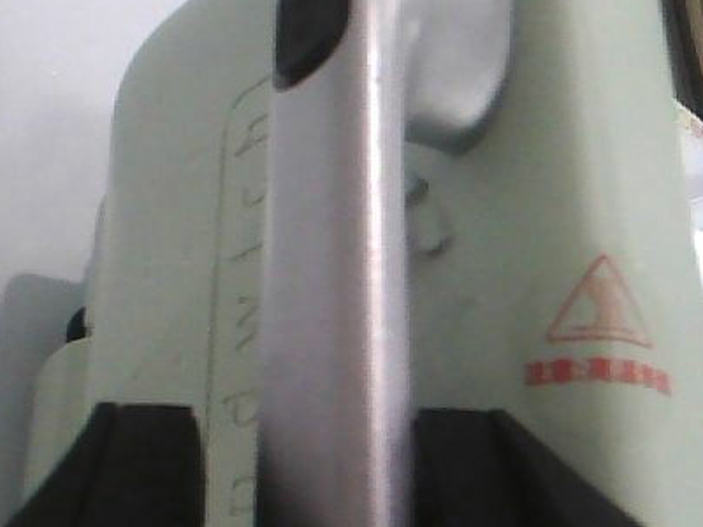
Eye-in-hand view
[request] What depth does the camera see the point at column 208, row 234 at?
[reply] 18.4 cm
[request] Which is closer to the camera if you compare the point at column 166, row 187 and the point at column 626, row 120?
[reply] the point at column 626, row 120
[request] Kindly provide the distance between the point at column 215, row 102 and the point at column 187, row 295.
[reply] 4.5 cm
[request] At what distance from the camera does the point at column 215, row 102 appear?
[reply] 19.5 cm
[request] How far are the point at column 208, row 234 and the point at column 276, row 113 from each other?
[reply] 7.8 cm
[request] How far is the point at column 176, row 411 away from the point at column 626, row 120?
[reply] 7.9 cm
